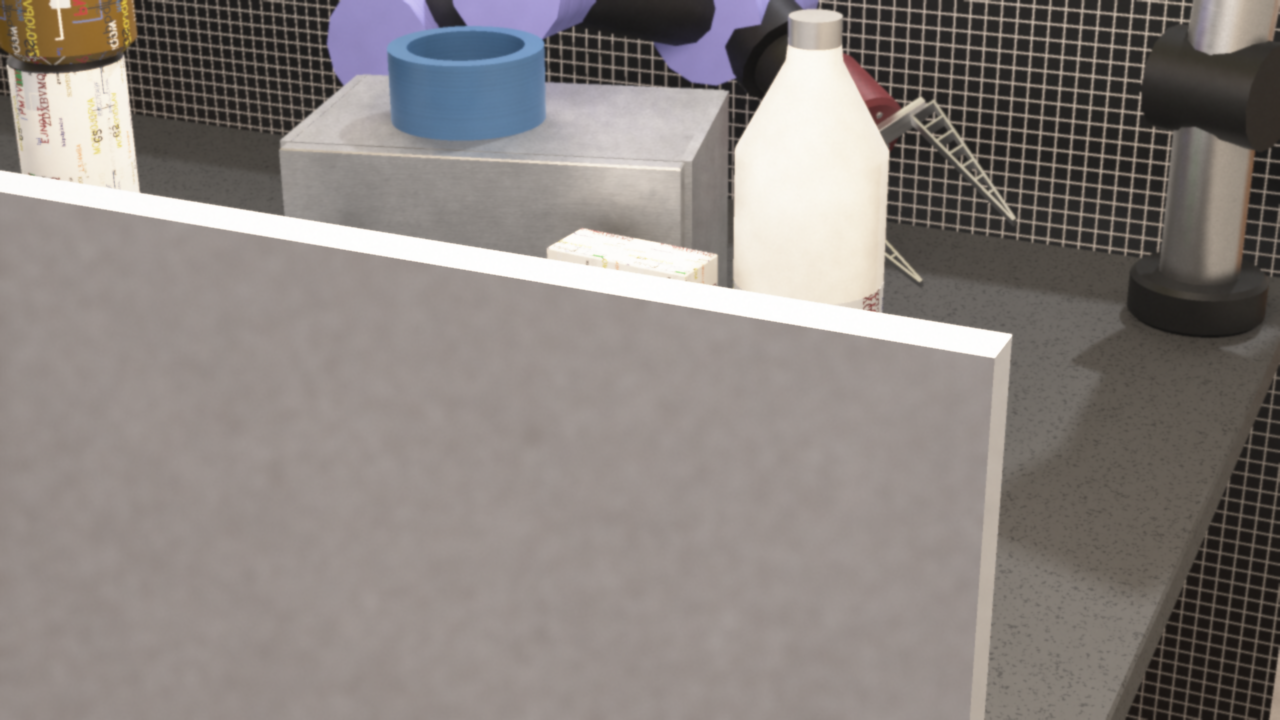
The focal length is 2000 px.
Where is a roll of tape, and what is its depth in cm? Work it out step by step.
Position in the image: (467, 86)
Endpoints: (389, 87), (544, 79)
Size in pixels = sqrt((544 - 389)**2 + (87 - 79)**2) = 155 px
Actual size ~ 9.9 cm
Depth = focal length * actual size / size in pixels = 2000 * 9.9 / 155 = 127.7 cm
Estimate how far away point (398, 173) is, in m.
1.234
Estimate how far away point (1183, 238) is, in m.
1.477
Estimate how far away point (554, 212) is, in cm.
122.5
